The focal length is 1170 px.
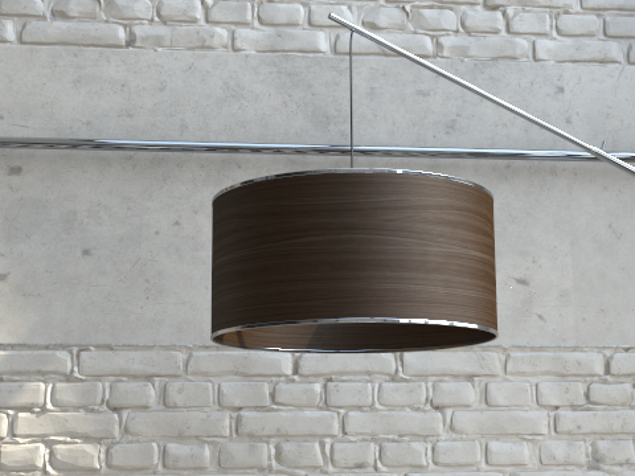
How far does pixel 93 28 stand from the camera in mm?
3088

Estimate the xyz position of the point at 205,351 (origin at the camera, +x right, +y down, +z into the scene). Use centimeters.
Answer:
(-28, 29, 296)

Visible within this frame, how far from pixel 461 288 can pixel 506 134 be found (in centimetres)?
116

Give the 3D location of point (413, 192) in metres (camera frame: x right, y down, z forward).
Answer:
(0.17, -0.08, 2.07)

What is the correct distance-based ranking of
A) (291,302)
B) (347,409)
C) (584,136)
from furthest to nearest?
(584,136) > (347,409) > (291,302)

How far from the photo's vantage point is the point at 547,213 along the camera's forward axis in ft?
10.2

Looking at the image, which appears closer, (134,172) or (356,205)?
(356,205)

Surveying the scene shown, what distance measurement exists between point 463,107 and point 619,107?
1.43 ft

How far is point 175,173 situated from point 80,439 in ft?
2.34

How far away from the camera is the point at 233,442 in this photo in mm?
2928

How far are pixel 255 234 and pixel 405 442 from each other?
3.50ft

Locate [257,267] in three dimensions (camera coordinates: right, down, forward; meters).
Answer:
(-0.11, 0.05, 2.09)

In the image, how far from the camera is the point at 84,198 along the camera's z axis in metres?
3.00

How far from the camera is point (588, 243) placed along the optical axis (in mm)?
3114

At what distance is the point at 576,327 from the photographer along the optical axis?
10.1ft

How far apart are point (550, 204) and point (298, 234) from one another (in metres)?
1.26

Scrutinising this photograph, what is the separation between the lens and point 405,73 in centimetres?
316

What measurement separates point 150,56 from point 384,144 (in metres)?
0.66

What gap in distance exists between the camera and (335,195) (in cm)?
205

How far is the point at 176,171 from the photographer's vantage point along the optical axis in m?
3.04

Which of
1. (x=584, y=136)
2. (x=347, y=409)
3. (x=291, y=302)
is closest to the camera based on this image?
(x=291, y=302)

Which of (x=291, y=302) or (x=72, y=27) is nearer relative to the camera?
(x=291, y=302)

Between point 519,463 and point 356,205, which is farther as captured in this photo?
point 519,463
